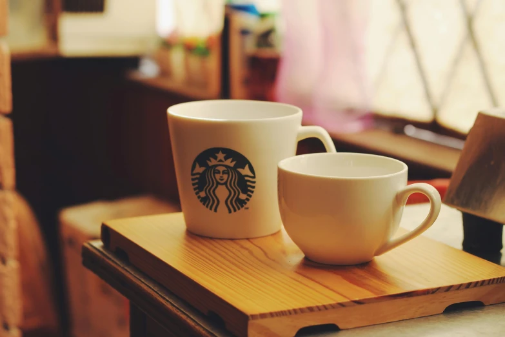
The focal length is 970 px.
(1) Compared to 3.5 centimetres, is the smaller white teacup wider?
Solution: yes
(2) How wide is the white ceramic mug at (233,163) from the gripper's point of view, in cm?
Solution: 10.6 centimetres
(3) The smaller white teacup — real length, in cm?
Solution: 10.7 centimetres
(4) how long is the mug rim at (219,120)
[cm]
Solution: 10.1 centimetres
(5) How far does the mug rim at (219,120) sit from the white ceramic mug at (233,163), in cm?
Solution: 3.3 centimetres
